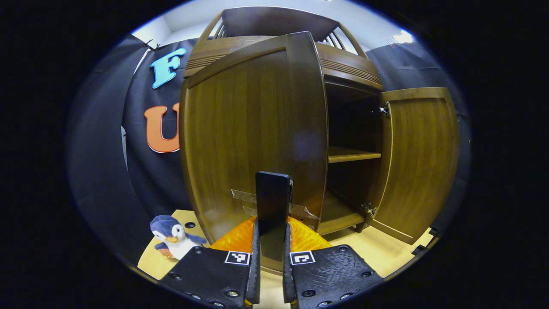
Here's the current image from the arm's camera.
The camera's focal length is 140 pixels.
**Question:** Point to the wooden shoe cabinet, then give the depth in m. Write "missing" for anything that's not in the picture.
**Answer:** (343, 64), 0.252 m

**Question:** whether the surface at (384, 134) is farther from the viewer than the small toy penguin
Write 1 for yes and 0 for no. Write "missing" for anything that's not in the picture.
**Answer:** 1

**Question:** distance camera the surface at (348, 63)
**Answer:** about 0.253 m

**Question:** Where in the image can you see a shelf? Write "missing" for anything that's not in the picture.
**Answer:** (350, 154)

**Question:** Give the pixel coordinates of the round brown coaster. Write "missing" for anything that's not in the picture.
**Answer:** missing

